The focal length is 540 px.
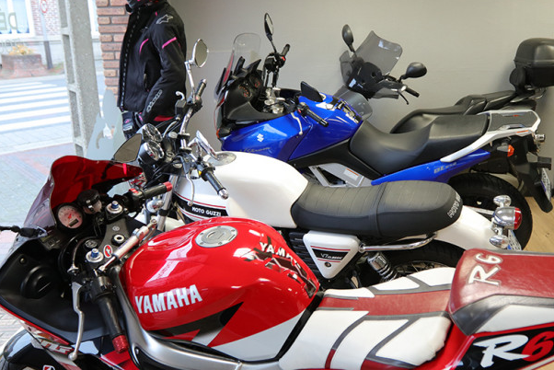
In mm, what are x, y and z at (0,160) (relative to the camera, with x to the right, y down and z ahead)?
(-1390, -128, 3089)

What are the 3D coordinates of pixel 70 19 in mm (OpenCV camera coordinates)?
(-1322, -1095, 3860)

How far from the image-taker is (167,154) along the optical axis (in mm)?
1661

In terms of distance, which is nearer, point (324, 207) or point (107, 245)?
point (107, 245)

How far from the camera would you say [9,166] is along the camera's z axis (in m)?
3.22

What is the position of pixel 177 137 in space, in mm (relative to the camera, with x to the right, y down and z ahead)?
(-287, -145, 1723)

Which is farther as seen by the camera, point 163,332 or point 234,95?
point 234,95

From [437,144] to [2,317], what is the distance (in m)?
2.19

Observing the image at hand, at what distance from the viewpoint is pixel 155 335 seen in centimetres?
132

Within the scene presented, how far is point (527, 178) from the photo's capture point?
2.54m

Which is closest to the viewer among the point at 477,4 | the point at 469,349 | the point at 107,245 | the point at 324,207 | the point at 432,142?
the point at 469,349

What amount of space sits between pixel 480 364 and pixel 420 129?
189cm

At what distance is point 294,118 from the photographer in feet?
9.26

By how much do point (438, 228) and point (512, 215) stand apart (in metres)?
0.45

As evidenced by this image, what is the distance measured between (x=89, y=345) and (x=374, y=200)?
0.97m

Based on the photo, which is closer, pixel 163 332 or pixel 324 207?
pixel 163 332

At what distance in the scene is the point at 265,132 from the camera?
2.79m

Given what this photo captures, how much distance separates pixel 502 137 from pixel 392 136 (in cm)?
58

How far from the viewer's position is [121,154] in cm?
144

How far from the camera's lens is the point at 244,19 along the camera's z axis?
4371mm

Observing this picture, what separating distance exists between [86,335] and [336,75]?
3356 mm

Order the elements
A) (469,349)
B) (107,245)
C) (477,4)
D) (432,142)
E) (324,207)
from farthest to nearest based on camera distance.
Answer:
(477,4) > (432,142) > (324,207) > (107,245) > (469,349)

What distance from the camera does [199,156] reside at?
167 cm
